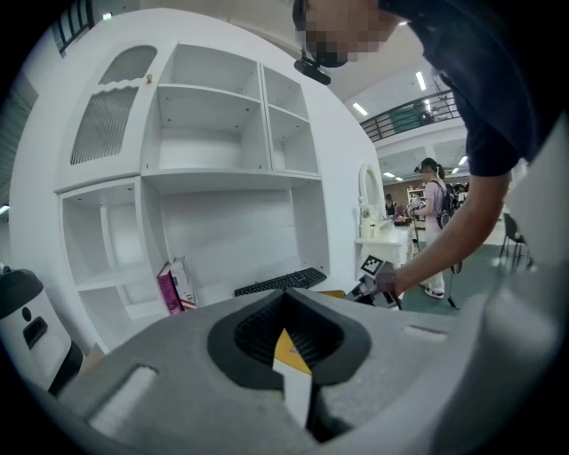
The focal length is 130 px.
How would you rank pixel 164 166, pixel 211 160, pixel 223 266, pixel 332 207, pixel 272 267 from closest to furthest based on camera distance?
pixel 164 166
pixel 211 160
pixel 223 266
pixel 272 267
pixel 332 207

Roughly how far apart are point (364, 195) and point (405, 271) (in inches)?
50.68

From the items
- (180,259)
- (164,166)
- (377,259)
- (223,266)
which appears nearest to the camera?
(377,259)

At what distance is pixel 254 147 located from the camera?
1.670 feet

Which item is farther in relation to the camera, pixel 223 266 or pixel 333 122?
pixel 333 122

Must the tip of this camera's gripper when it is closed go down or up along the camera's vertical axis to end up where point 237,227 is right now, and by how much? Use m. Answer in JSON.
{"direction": "up", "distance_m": 0.039}

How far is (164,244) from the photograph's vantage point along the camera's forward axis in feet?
1.290

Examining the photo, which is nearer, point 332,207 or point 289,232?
point 289,232

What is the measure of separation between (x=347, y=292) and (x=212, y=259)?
2.082ft

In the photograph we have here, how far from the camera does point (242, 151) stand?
23.85 inches

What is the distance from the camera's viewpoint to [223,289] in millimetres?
565

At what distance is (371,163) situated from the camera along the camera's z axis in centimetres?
165.5

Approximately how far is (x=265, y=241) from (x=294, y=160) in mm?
498

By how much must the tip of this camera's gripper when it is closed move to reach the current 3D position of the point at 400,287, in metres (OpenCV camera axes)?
(0.289, 0.108, 0.153)

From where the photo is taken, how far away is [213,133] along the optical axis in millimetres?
537

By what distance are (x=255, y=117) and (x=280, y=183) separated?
31.2cm

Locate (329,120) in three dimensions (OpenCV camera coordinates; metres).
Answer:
(0.433, -1.024, 1.078)

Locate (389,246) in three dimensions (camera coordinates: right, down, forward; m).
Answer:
(0.937, 0.193, 1.014)

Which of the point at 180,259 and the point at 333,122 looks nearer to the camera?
the point at 180,259

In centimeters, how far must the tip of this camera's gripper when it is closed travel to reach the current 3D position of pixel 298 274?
63.0

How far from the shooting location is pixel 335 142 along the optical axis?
1.110 metres

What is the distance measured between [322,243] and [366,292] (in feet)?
1.280

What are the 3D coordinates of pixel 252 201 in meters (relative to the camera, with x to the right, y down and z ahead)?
(-0.173, -0.128, 0.704)

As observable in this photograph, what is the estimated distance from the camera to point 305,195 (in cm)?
74.1

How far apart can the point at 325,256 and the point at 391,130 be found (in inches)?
175.79

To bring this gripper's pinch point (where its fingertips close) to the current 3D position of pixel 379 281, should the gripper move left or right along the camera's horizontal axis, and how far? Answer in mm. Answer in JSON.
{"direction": "right", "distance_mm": 243}

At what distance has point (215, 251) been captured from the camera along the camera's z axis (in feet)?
1.965
